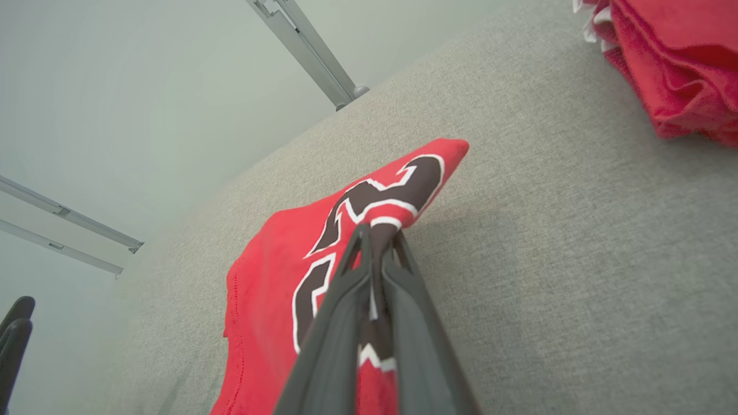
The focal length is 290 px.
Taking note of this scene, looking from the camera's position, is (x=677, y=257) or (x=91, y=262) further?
(x=91, y=262)

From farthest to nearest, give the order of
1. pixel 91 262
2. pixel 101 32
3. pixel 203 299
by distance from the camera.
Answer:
pixel 91 262
pixel 101 32
pixel 203 299

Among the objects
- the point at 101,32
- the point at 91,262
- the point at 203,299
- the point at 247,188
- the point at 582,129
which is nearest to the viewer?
the point at 582,129

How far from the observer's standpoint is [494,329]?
0.15 m

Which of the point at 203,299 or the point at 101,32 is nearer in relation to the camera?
the point at 203,299

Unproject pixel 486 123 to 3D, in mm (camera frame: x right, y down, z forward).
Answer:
(92, -67, 230)

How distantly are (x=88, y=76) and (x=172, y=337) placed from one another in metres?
0.72

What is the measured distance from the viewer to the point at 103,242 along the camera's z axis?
1044 millimetres

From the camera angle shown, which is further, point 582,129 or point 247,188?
point 247,188

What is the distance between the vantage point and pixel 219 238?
0.38 meters

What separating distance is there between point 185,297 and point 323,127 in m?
0.28

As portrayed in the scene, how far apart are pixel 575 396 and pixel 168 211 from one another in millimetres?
1184

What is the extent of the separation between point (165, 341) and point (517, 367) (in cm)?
35.9

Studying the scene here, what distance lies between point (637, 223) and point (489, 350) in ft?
0.32

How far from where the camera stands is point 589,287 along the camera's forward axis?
14.0 centimetres

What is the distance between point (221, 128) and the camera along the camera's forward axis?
2.525 feet

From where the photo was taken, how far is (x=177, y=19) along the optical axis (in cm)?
58.0

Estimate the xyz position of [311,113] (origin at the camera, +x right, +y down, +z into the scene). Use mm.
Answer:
(-147, -242, 748)

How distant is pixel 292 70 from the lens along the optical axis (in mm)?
666

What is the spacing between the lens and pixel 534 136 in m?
0.20

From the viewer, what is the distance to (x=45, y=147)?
0.77m

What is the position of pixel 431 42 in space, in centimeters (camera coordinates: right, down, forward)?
(13.6, -36.0, 63.4)

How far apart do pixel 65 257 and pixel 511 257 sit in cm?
131.1
